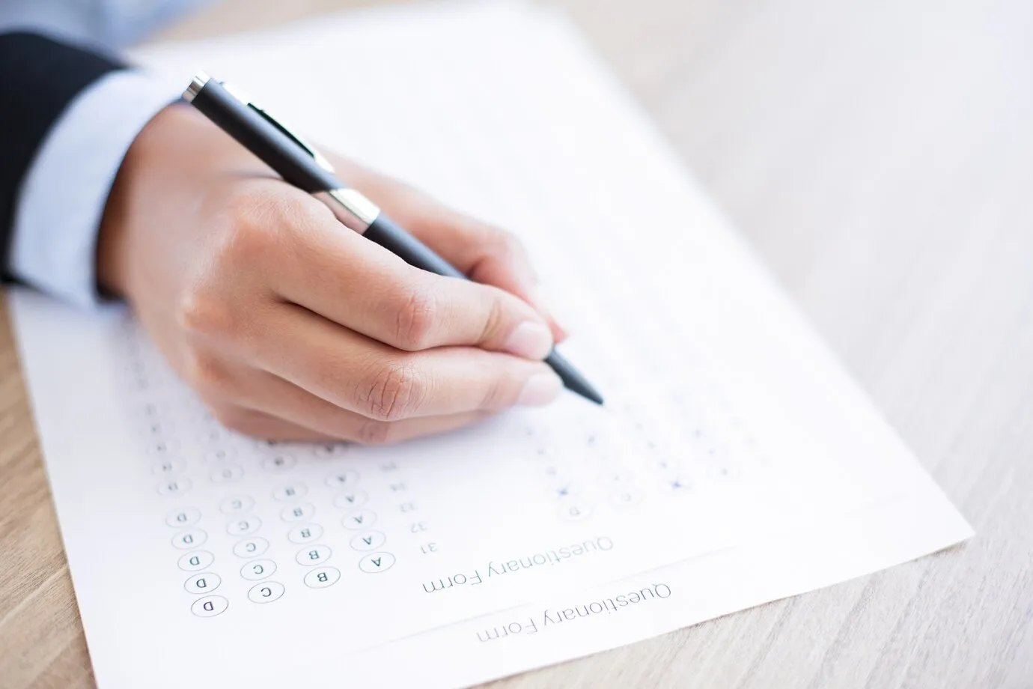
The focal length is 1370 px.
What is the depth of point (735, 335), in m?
0.386
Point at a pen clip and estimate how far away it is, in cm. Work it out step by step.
Pixel: (280, 127)
Edge pixels: (220, 82), (334, 171)
Span in the image = √((334 − 220)² + (171 − 82)²) = 145 px
Physical span ≈ 3.7 cm
Distance = focal length × physical span / span in the image = 1370 × 3.7 / 145 = 35.0 cm
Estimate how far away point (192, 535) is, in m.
0.331
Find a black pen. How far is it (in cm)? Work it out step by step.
Pixel: (331, 190)
Edge pixels: (192, 82), (601, 398)
Span in the image = √((601 − 192)² + (398 − 82)²) = 517 px
Physical span ≈ 12.9 cm
Distance = focal length × physical span / span in the image = 1370 × 12.9 / 517 = 34.2 cm
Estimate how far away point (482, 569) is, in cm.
32.7
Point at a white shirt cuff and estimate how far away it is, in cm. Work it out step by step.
Pixel: (78, 183)
Edge pixels: (35, 286), (128, 71)
Span in the image = √((128 − 35)² + (286 − 71)²) = 234 px
Physical span ≈ 6.5 cm
Distance = focal length × physical span / span in the image = 1370 × 6.5 / 234 = 38.1 cm
